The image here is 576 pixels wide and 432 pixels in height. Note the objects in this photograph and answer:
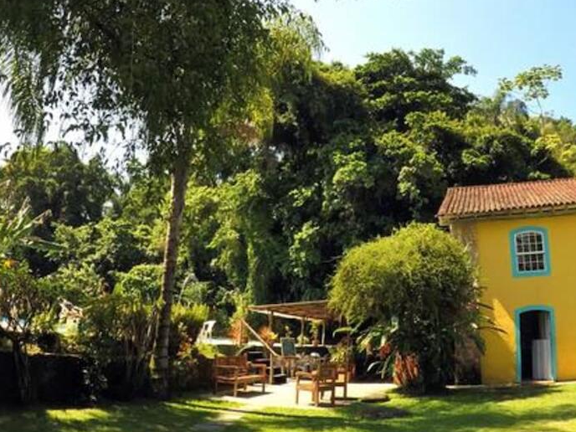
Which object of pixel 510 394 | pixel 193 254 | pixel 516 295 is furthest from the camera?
pixel 193 254

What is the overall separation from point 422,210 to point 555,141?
7.77 m

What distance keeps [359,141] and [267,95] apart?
14.4m

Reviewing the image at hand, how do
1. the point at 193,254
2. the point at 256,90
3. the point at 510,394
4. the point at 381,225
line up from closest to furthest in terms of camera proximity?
the point at 256,90, the point at 510,394, the point at 381,225, the point at 193,254

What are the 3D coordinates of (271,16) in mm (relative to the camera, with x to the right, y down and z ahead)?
(-165, -2036, 7244)

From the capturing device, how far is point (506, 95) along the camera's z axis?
4029 cm

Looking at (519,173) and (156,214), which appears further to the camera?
(156,214)

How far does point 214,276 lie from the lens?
3755 centimetres

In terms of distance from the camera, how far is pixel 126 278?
35827 millimetres

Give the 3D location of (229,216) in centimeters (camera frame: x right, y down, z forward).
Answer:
(-254, -2, 3177)

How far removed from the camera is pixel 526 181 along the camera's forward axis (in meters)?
27.7

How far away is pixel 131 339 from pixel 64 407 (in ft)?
6.74

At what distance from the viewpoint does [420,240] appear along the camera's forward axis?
18.4 metres

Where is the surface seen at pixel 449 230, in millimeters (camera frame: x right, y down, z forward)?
(5086, 435, 22947)

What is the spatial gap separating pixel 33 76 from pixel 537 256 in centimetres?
1669

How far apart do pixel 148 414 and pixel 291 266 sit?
16.5 m

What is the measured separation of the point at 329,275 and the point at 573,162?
13.6 meters

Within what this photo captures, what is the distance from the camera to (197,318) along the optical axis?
17214 millimetres

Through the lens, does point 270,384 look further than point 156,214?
No

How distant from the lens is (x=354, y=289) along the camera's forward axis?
18.3 meters

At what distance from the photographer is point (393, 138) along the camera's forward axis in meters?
28.3

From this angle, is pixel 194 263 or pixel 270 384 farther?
pixel 194 263

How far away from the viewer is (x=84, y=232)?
43.1 m
